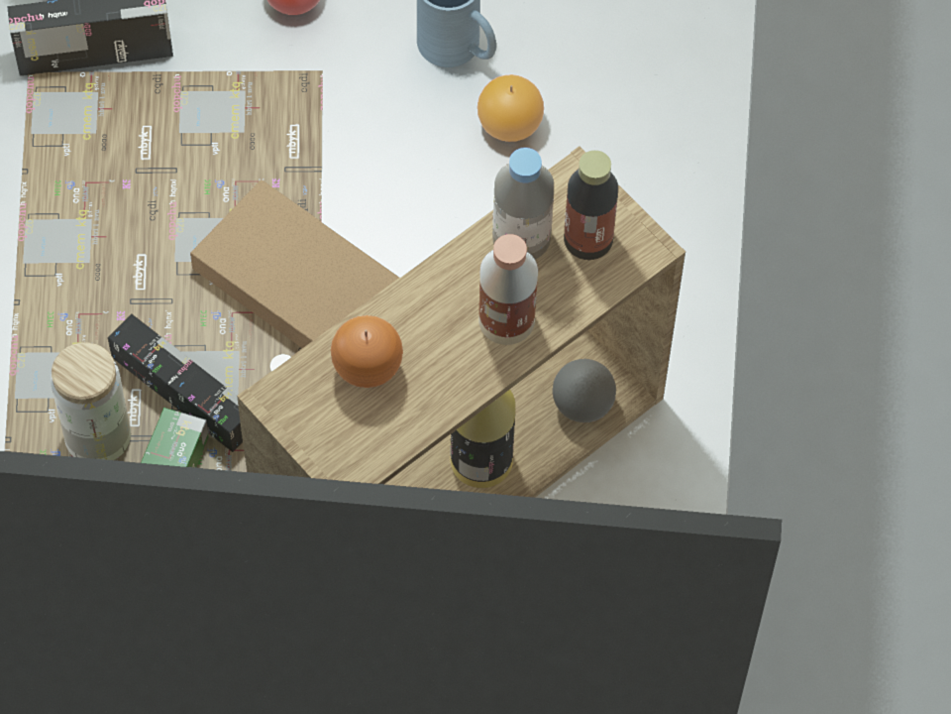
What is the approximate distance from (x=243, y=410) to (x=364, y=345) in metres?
0.142

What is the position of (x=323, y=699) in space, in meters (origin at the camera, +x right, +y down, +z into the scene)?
(-0.147, 0.332, 2.894)

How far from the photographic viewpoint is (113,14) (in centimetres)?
326.3

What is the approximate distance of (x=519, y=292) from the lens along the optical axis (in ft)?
8.984

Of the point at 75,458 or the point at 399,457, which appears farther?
the point at 399,457

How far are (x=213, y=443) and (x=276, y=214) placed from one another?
0.265 meters

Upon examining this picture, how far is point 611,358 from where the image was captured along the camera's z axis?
3160 millimetres

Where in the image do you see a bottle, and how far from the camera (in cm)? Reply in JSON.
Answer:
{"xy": [507, 292], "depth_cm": 273.6}

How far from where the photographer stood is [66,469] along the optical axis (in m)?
2.495

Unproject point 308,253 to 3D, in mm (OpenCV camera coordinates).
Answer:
(-178, -110, 3185)

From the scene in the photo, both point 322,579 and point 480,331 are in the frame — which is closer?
point 322,579

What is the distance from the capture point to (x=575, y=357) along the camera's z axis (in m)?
3.160

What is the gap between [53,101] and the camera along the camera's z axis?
3.312 metres

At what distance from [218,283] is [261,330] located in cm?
7.0

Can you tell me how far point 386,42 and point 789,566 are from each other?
88.4cm

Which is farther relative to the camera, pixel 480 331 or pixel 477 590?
pixel 480 331

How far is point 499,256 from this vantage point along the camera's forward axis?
2711 millimetres

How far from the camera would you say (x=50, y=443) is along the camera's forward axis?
3.117 meters
